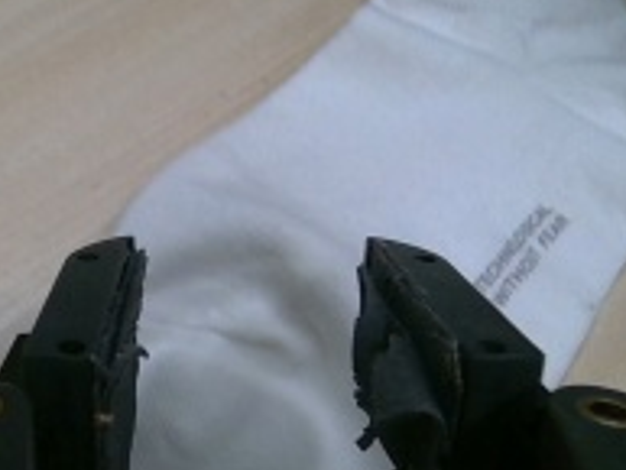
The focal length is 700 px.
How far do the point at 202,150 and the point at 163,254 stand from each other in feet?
0.117

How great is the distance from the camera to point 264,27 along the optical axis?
0.172m

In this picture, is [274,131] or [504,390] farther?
[274,131]

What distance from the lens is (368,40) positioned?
179 mm

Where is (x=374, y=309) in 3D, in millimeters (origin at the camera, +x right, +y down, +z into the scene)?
(8, 10, 96)

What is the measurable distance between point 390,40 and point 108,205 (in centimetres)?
8.6

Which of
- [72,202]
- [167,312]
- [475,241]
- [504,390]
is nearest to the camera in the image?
[504,390]

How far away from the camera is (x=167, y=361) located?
10.3cm

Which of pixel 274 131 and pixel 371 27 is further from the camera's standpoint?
pixel 371 27

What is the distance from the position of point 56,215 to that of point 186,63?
5.1cm

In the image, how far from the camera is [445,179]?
0.159 meters

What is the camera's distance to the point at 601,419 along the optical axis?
0.071m

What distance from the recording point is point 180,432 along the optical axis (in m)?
0.101

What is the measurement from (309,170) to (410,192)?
22 millimetres

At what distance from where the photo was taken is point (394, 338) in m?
0.089

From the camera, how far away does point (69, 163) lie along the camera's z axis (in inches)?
5.36

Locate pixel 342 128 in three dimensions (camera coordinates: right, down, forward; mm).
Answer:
(6, -24, 160)
